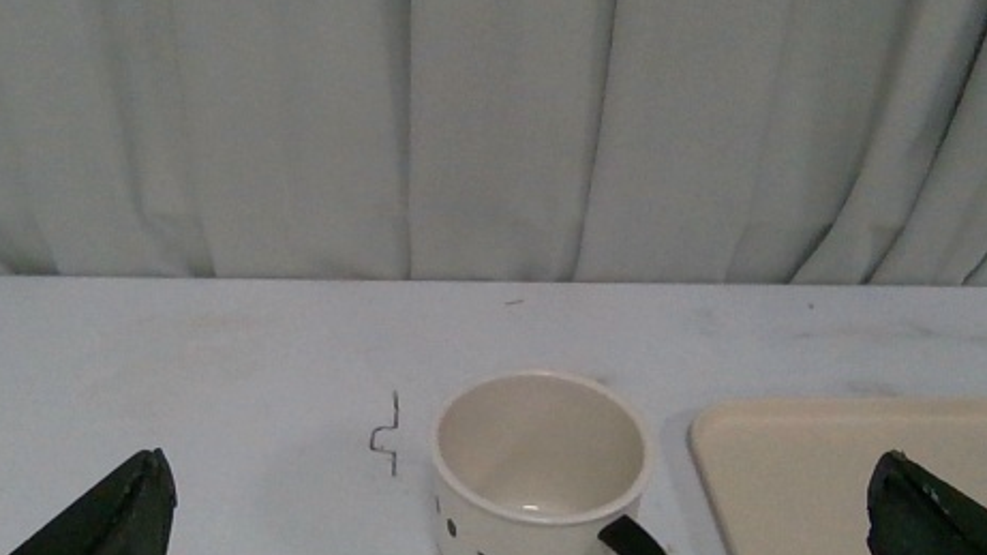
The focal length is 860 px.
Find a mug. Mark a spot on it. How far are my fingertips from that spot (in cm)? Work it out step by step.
Where the fingertips would meet: at (500, 458), depth ≈ 10.2 cm
Mug: at (542, 457), depth ≈ 41.5 cm
Forward = object depth - fingertip depth = 41.5 - 10.2 = 31.3 cm
Right of the fingertips ≈ 4.8 cm
Down from the fingertips ≈ 6.5 cm
Distance = sqrt(forward^2 + right^2 + down^2) = sqrt(31.3^2 + 4.8^2 + 6.5^2) = 32.3 cm
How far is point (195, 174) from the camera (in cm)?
56.7
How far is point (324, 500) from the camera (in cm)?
44.5
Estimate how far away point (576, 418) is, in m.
0.392
